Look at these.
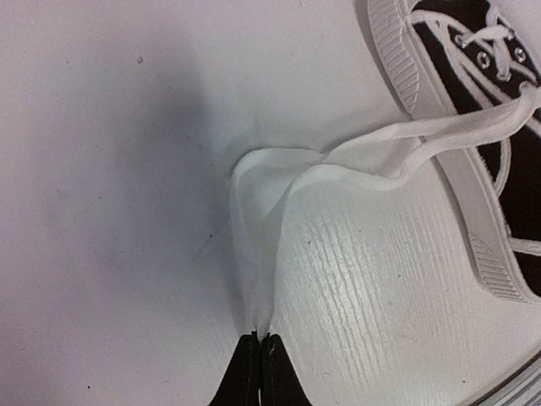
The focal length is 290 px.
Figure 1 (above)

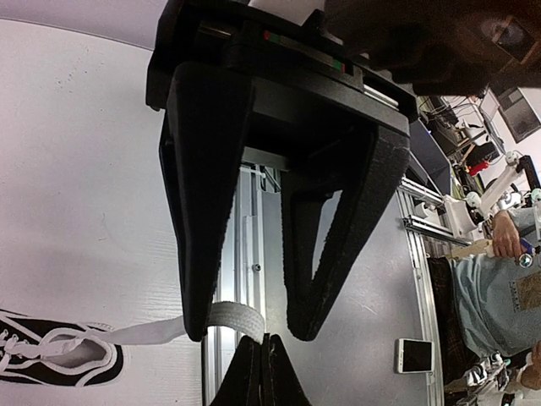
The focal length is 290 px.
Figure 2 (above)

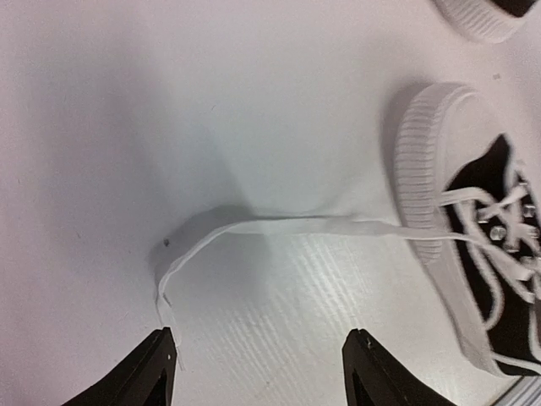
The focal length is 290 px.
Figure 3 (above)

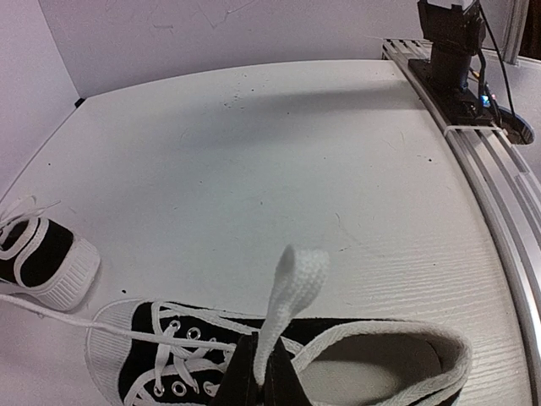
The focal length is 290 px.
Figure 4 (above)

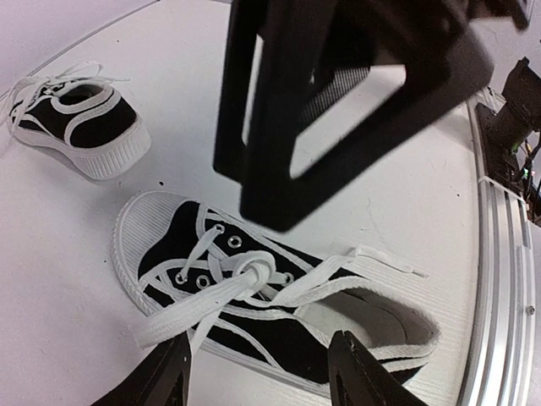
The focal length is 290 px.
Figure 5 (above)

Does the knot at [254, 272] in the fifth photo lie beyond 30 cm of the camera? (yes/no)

no

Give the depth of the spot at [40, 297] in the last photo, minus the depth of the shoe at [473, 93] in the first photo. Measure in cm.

7.4 cm

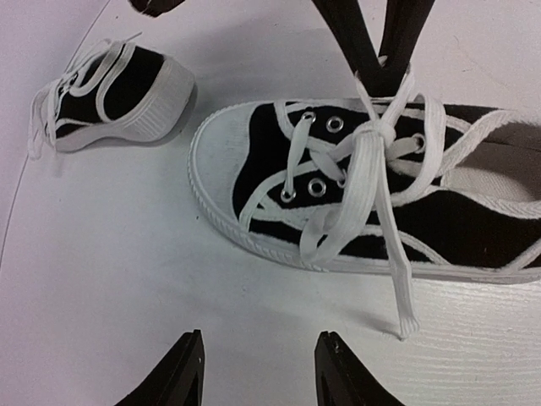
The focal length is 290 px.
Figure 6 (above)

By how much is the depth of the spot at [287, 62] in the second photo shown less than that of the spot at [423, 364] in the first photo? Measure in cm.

7.9 cm

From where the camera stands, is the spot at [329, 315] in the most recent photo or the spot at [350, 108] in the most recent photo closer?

the spot at [350, 108] in the most recent photo

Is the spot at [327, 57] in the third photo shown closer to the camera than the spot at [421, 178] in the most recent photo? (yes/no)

no

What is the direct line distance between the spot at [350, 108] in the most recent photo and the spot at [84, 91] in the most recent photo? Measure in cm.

19.6 cm

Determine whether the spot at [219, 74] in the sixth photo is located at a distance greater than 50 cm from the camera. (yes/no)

no

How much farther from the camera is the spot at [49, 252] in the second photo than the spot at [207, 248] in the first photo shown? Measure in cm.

13.5 cm

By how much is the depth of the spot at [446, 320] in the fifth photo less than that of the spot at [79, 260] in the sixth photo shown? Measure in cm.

3.2 cm

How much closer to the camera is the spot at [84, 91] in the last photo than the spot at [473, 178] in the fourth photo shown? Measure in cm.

6.0 cm

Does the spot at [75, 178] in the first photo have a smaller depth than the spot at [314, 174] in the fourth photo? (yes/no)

yes

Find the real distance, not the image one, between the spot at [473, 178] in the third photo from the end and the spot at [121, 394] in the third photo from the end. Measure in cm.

35.8 cm

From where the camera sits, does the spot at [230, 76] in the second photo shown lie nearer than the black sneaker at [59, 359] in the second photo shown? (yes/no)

yes

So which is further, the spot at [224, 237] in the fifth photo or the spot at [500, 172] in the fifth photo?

the spot at [500, 172] in the fifth photo

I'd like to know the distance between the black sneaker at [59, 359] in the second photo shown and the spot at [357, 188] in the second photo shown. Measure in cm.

29.9 cm

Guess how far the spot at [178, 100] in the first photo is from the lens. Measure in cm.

15.6 cm

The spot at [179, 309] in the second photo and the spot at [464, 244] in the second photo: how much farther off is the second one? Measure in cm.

47.6 cm

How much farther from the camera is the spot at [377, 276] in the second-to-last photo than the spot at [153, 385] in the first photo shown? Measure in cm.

7.8 cm

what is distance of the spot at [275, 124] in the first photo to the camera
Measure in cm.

15.6 cm

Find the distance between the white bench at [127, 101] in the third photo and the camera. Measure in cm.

16.0 cm

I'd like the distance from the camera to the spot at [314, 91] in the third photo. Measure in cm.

16.9 cm

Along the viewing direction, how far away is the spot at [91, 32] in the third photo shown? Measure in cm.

15.6 cm

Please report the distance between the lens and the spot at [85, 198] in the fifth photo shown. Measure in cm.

24.4 cm

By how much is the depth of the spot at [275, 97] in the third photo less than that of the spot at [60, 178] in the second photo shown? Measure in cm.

16.8 cm

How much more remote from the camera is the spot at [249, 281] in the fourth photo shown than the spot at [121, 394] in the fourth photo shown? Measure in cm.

8.9 cm

